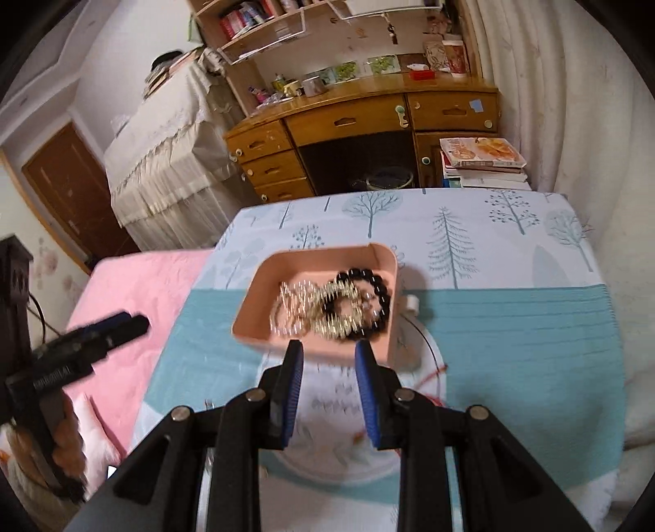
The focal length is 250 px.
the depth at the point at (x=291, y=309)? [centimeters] approx. 31.6 centimeters
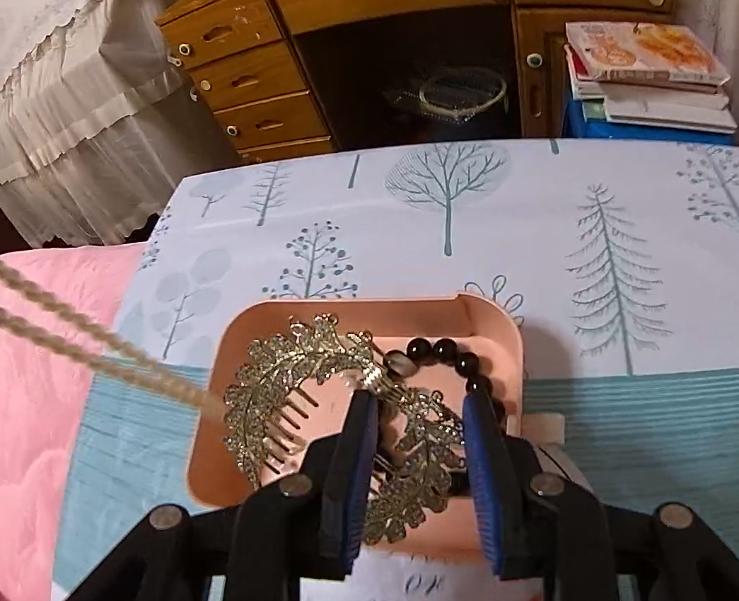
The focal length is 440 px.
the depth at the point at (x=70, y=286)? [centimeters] approx. 66.5 centimeters
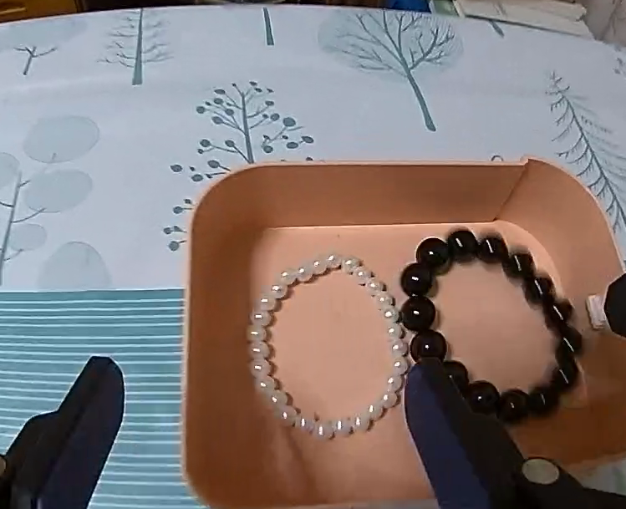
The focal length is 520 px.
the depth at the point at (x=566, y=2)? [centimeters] approx. 64.5 centimeters
